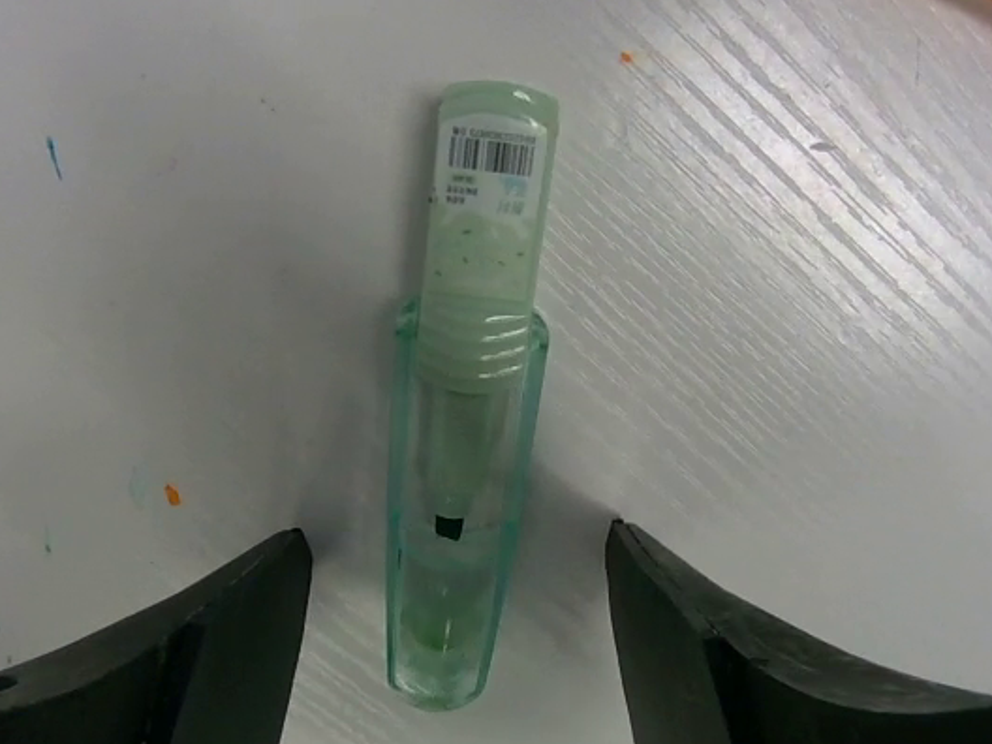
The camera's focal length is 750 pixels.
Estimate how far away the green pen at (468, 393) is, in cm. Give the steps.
Real size ≈ 12.1 cm
Endpoints: (448, 708), (488, 82)
Size in the image = √((488 - 448)² + (708 - 82)²) = 627 px
Distance = focal length · real size / size in the image = 750 · 12.1 / 627 = 14.5 cm
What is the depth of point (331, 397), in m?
0.139
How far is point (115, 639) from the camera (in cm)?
9.1
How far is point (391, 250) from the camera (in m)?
0.130
